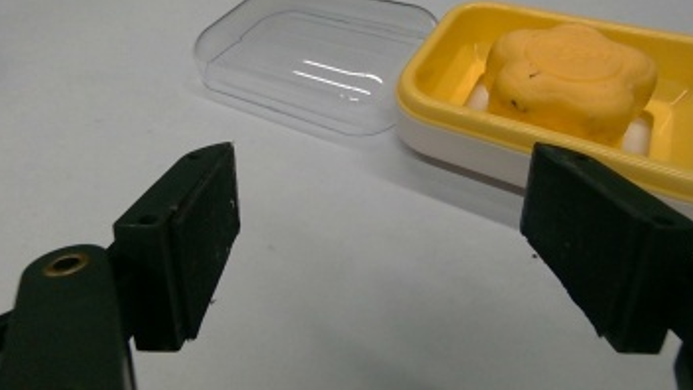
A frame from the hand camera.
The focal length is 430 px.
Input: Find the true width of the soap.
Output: about 6.2 centimetres
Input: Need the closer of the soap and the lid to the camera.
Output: the soap
